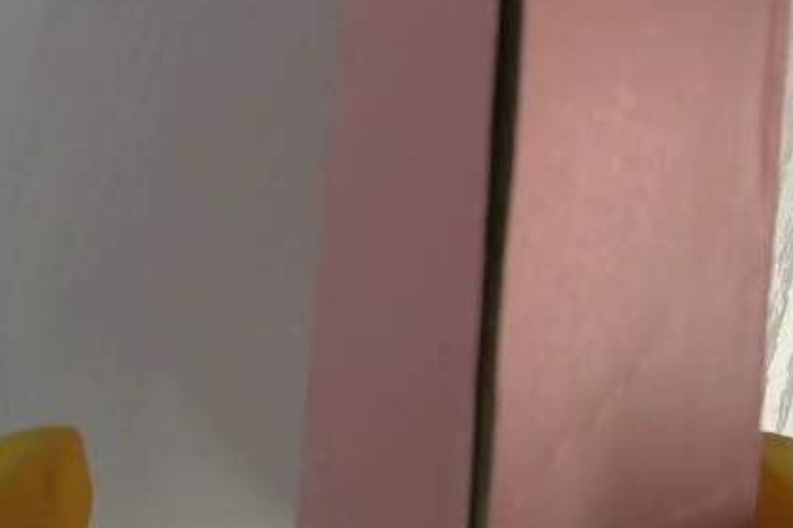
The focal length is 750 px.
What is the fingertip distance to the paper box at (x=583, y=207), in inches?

About 1.7 in.

